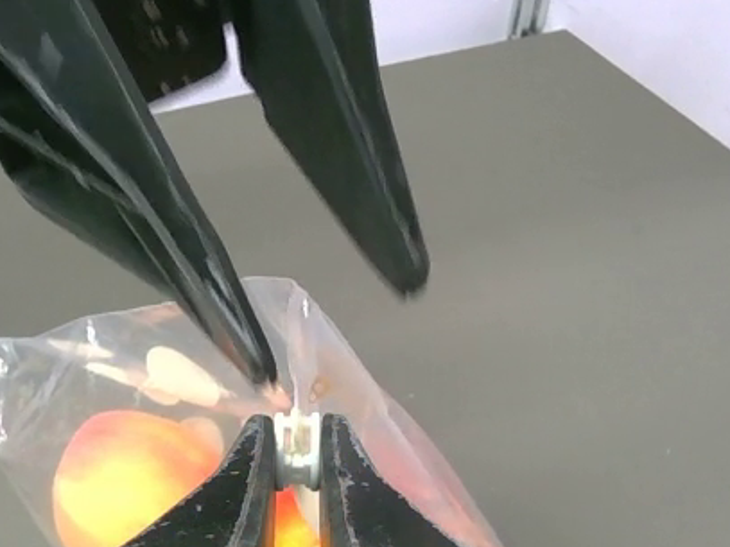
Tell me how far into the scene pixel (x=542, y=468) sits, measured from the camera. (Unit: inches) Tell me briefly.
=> In camera coordinates, pixel (x=542, y=468) has a depth of 16.4 in.
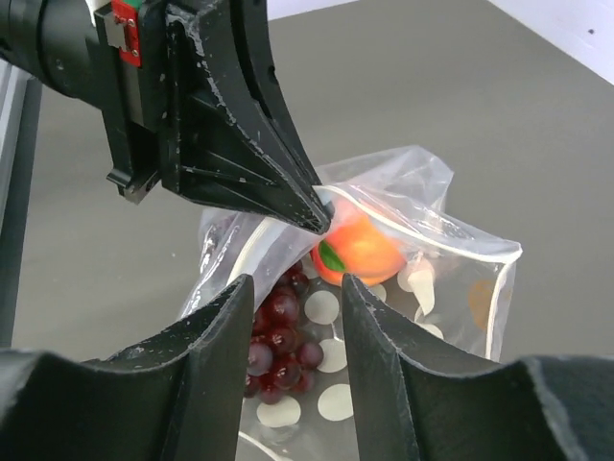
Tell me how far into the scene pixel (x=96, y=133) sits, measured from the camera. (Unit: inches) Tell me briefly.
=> In camera coordinates, pixel (x=96, y=133) has a depth of 18.5 in.
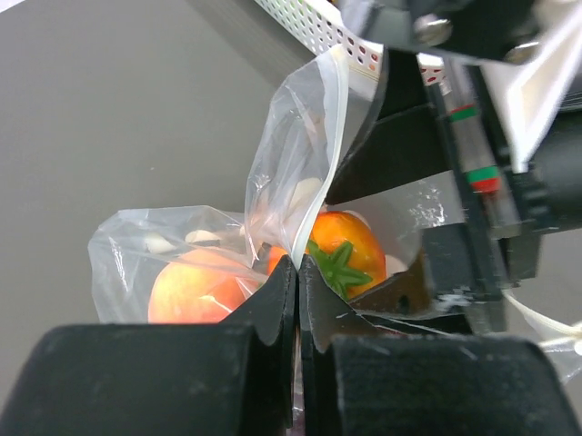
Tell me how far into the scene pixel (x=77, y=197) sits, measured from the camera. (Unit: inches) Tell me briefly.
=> In camera coordinates, pixel (x=77, y=197) has a depth of 11.8 in.
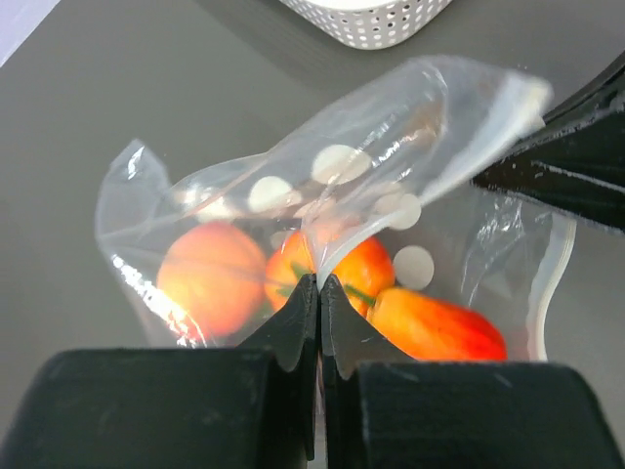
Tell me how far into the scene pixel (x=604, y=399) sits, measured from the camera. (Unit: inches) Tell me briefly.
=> In camera coordinates, pixel (x=604, y=399) has a depth of 9.7 in.
